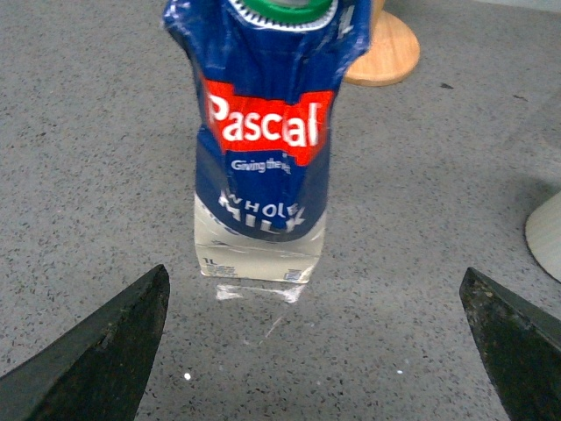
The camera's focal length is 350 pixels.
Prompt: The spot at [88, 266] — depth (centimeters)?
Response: about 23.2 cm

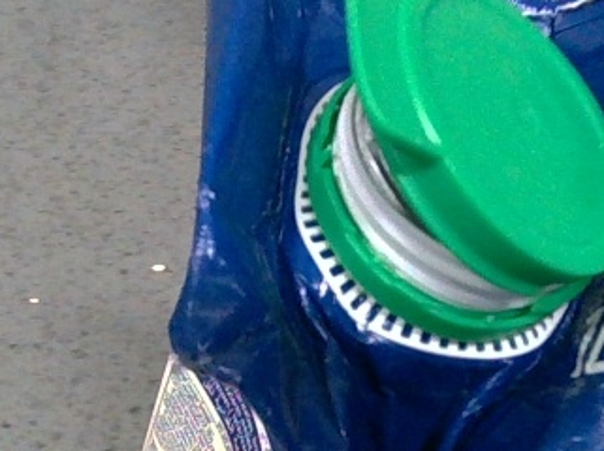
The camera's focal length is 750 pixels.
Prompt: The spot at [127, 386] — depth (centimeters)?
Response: about 28.1 cm

